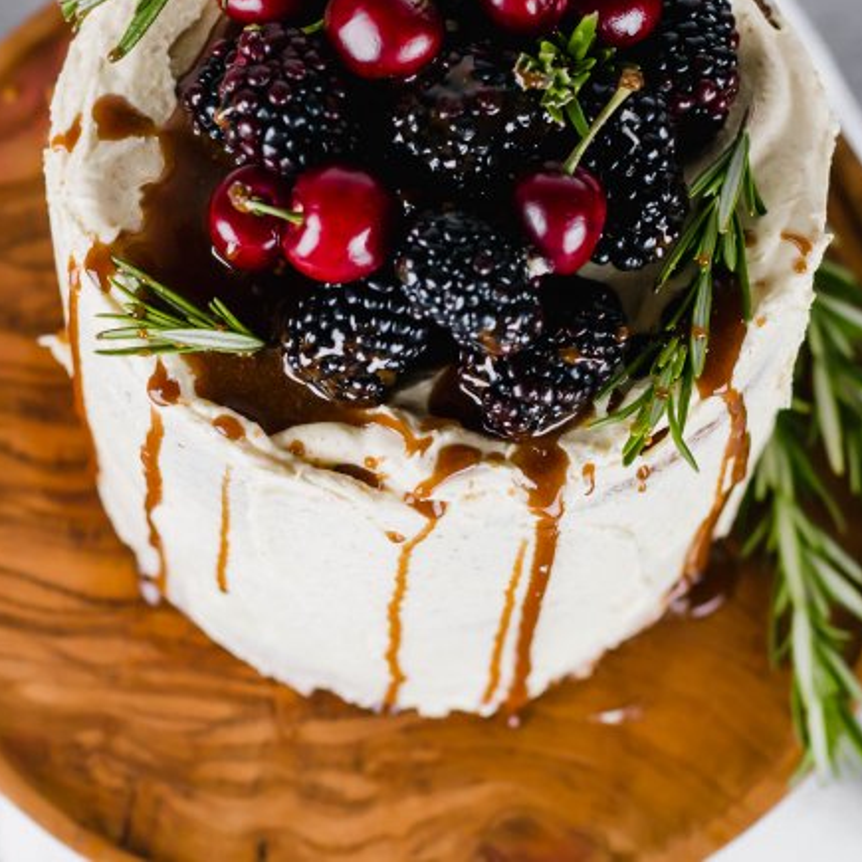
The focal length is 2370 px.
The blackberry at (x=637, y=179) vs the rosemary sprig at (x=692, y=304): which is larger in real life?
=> rosemary sprig
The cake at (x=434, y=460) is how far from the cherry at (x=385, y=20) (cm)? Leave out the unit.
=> 8.3
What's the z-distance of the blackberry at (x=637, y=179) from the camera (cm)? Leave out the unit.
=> 43.2
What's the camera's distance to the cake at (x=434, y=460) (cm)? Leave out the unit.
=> 44.4
